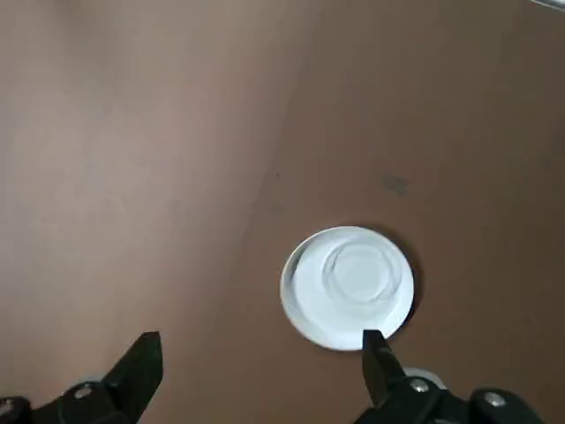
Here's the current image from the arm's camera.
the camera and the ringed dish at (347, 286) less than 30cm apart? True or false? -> false
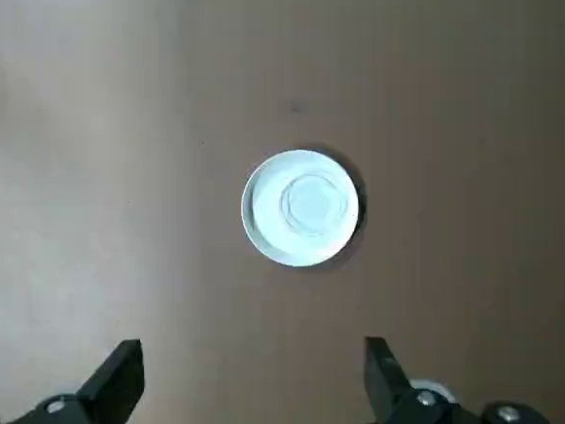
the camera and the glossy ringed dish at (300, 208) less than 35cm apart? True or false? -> false
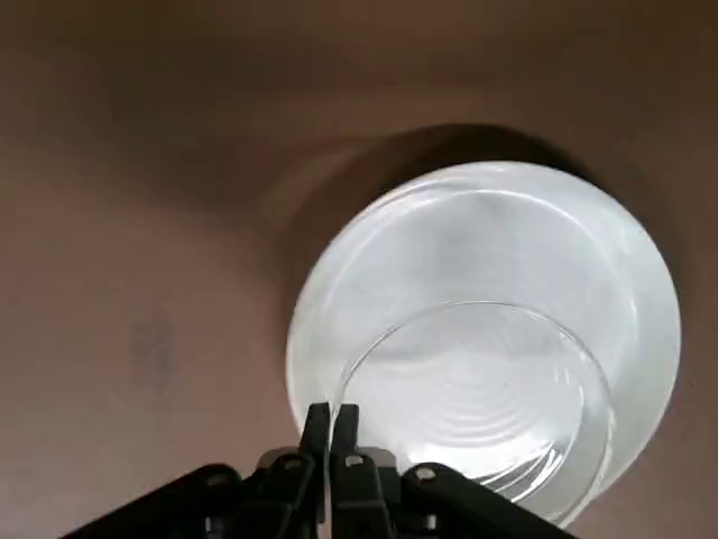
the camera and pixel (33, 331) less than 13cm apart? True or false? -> false
